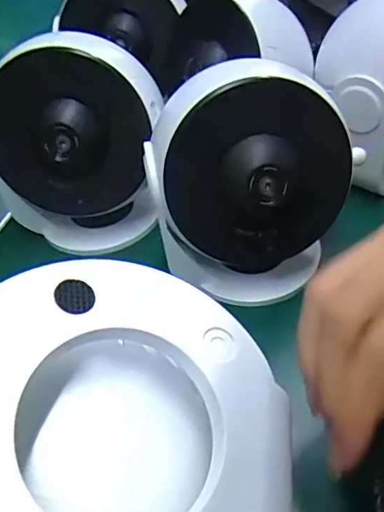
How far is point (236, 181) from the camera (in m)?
0.233
